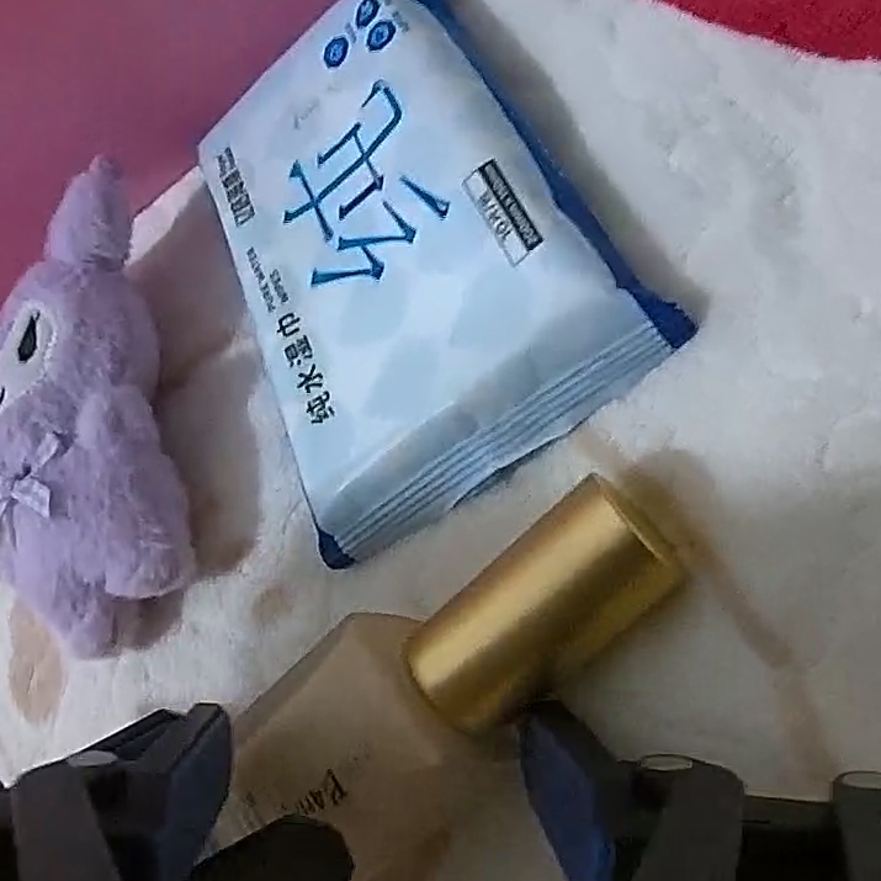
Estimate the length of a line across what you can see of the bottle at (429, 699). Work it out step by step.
Real size: about 6.7 cm
Opposite edges: (306, 815), (635, 508)
Size in pixels = sqrt((635 - 306)^2 + (815 - 508)^2) = 450 px
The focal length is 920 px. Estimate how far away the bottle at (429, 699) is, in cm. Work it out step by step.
Depth = focal length * real size / size in pixels = 920 * 6.7 / 450 = 13.7 cm
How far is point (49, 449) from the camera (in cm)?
20.6
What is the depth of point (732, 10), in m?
0.151
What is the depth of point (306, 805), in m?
0.135
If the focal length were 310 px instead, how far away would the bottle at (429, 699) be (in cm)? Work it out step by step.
Depth = focal length * real size / size in pixels = 310 * 6.7 / 450 = 4.6 cm
